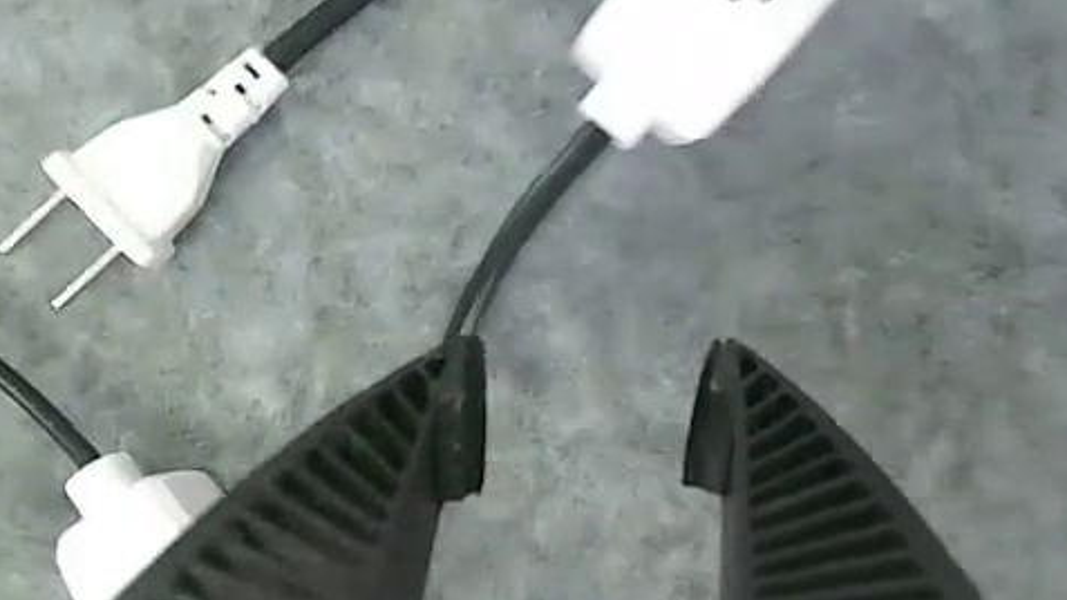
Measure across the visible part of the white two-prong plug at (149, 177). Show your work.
Actual size ≈ 2.0 cm
Edge pixels: (119, 121), (178, 231)
Size in pixels = √((178 - 119)² + (231 - 121)²) = 125 px
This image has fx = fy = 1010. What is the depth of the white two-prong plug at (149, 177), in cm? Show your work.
Distance = focal length · actual size / size in pixels = 1010 · 2.0 / 125 = 16.2 cm
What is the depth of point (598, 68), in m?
0.176
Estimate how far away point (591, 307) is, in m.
0.186
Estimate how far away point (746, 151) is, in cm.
19.3
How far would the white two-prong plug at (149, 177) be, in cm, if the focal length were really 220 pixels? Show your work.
Distance = focal length · actual size / size in pixels = 220 · 2.0 / 125 = 3.5 cm
